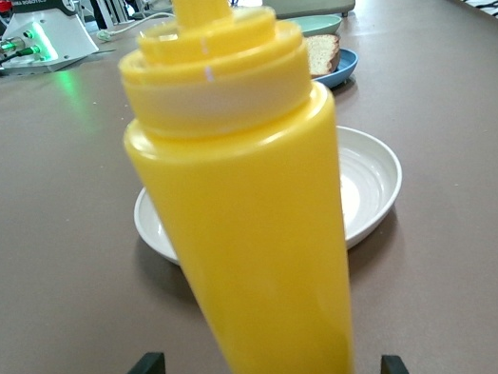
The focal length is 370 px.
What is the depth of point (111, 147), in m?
0.432
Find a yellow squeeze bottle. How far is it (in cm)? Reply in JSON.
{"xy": [232, 148], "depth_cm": 6.7}
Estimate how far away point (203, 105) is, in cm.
6.4
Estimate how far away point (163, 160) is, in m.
0.070
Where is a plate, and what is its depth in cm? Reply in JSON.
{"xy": [371, 169], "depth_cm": 29.7}
